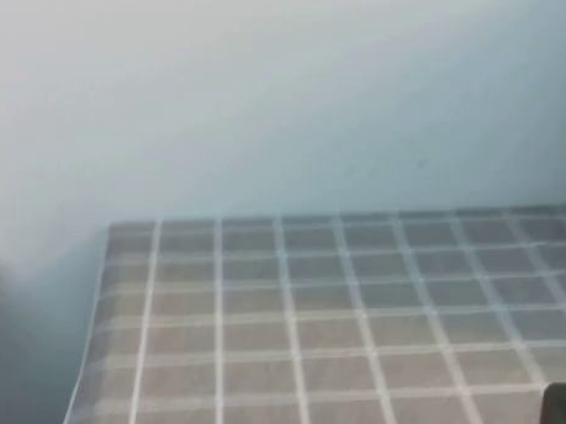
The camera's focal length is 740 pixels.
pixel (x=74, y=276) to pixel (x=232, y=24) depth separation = 4 in
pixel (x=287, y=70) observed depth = 22 in
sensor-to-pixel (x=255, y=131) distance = 23 in
